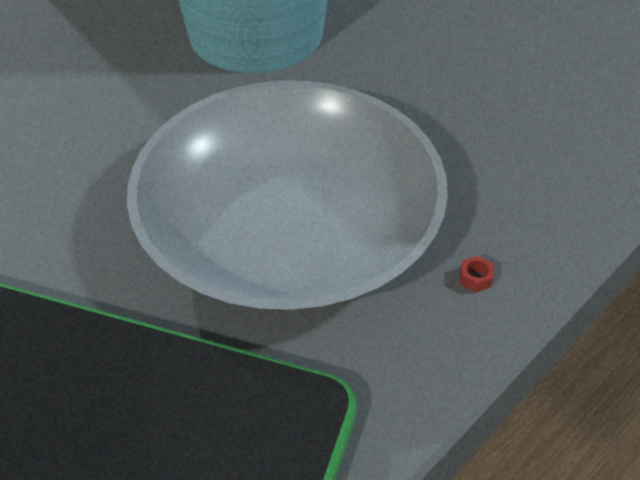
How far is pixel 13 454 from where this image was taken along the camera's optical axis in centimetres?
22.7

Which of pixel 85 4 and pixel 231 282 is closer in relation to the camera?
pixel 231 282

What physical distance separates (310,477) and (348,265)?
0.07 metres

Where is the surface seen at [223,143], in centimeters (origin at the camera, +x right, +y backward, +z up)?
(-3.3, -30.5, 3.3)

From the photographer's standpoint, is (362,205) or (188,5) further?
(188,5)

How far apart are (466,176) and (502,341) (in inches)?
2.72

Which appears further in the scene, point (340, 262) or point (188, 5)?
point (188, 5)

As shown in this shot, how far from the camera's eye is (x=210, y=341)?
0.826ft

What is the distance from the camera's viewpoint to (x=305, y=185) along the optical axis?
0.974 feet

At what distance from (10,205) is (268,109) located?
94 mm

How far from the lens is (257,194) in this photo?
0.29 m

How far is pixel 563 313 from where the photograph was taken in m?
0.27

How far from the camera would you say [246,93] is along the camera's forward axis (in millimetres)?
307

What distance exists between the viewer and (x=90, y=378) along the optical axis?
0.24m

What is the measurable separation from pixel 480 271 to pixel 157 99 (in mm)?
140

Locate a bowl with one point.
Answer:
[287,195]

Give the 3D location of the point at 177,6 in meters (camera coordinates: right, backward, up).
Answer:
(-0.060, -0.373, 0.099)

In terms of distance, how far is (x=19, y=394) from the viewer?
239 millimetres
